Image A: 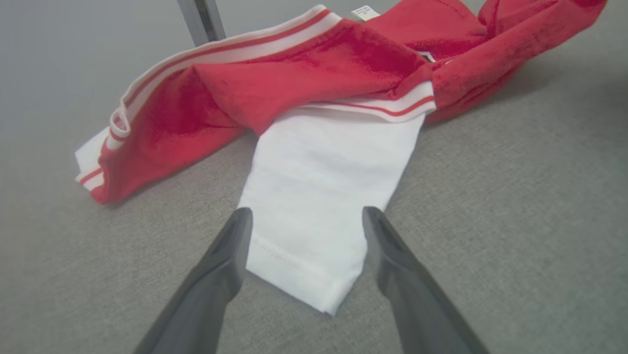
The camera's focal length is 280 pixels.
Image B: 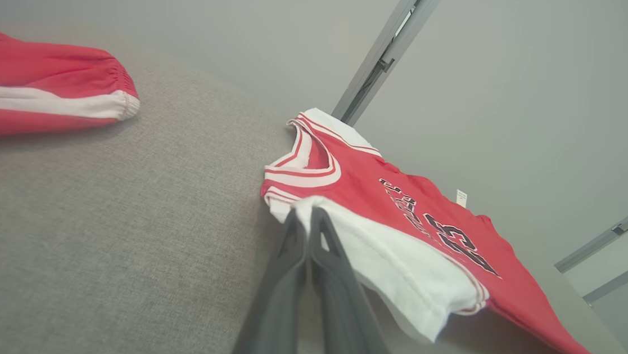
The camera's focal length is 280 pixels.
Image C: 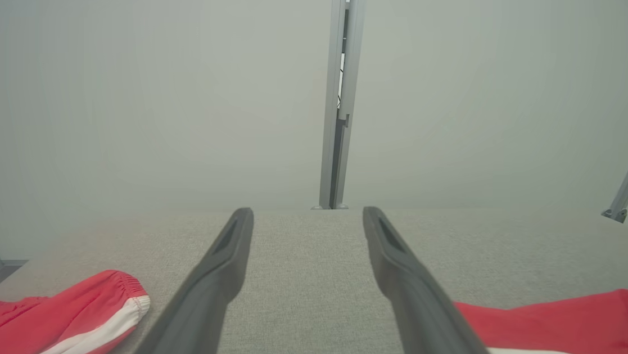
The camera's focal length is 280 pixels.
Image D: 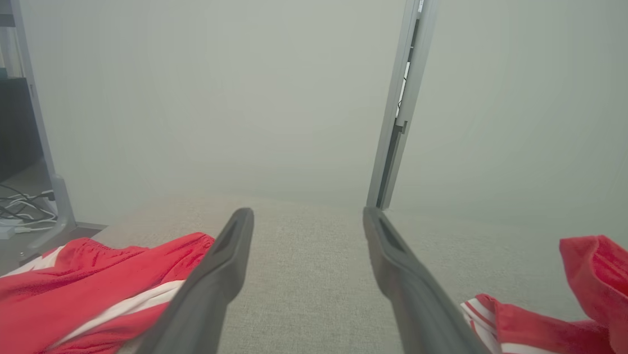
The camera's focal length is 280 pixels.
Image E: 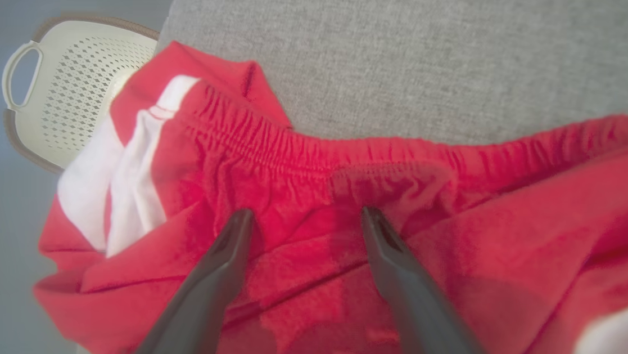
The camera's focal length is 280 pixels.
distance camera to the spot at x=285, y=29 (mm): 117
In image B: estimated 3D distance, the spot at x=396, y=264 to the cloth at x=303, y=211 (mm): 50
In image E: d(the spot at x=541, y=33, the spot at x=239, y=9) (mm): 120
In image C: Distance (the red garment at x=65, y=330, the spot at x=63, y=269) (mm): 157
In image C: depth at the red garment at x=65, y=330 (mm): 197
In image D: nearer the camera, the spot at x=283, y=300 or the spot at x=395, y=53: spot at x=283, y=300
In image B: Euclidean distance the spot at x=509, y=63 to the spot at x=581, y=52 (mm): 164
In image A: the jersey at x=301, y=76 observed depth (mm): 166
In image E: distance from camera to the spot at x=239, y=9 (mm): 124
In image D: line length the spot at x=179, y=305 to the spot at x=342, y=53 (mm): 693
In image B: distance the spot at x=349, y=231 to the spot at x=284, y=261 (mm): 39
